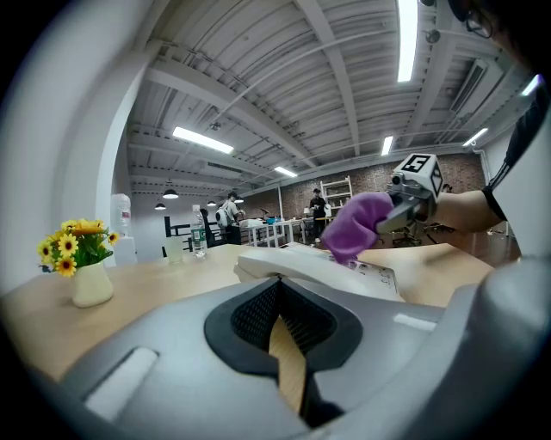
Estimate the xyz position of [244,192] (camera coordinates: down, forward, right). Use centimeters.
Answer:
(-117.1, 575.2, -144.2)

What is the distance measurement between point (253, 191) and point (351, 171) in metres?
4.023

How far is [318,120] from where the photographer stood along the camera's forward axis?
7.646ft

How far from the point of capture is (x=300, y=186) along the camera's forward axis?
500.9cm

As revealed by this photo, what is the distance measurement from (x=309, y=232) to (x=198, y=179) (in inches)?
171.94

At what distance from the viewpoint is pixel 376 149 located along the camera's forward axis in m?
3.392

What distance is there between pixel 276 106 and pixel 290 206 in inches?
144.52

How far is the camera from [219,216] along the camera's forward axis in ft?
8.116

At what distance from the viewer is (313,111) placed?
2040 millimetres

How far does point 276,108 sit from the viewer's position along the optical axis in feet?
6.465

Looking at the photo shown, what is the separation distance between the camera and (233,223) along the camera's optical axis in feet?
8.360

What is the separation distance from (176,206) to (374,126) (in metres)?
7.200

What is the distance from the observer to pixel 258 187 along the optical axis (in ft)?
18.384

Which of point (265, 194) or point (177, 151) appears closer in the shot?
point (177, 151)

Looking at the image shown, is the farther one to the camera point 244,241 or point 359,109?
point 244,241

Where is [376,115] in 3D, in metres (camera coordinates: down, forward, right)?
(-2.232, 1.959, 2.176)
